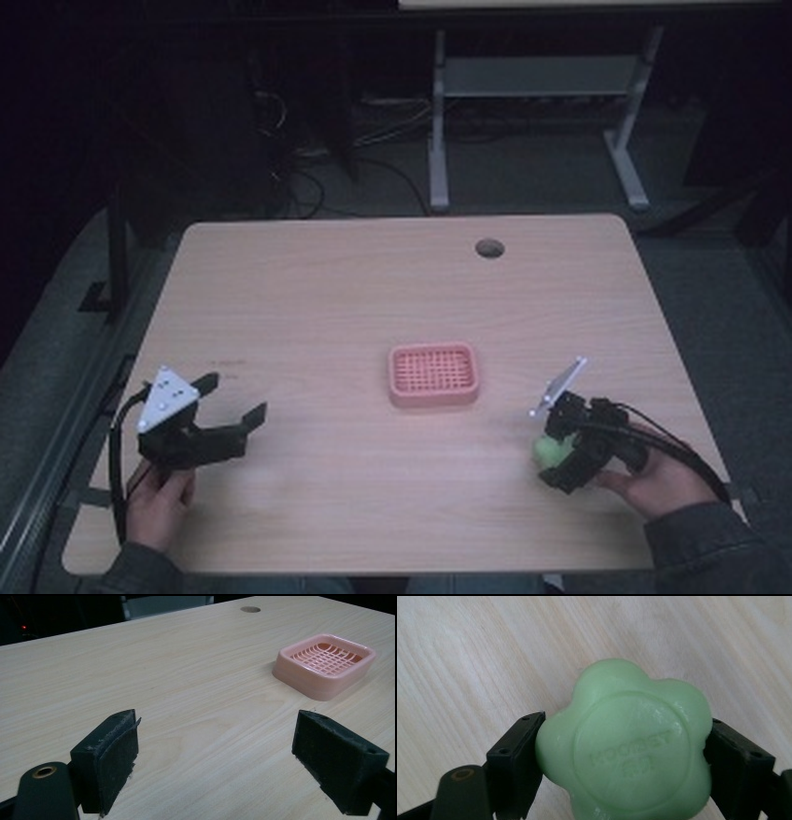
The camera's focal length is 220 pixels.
Q: Work out how far the green flower-shaped soap seen at (630, 751) is from the point at (466, 653). Reply in plain English.
A: Around 10.8 cm, point to point.
Q: Work out how far the point at (573, 682) is from the point at (457, 764). Reply in plain English.
A: Around 7.8 cm, point to point.
Q: Work out how far the point at (432, 614) is from the point at (453, 686). Reply in plain English.
A: Around 4.0 cm, point to point.
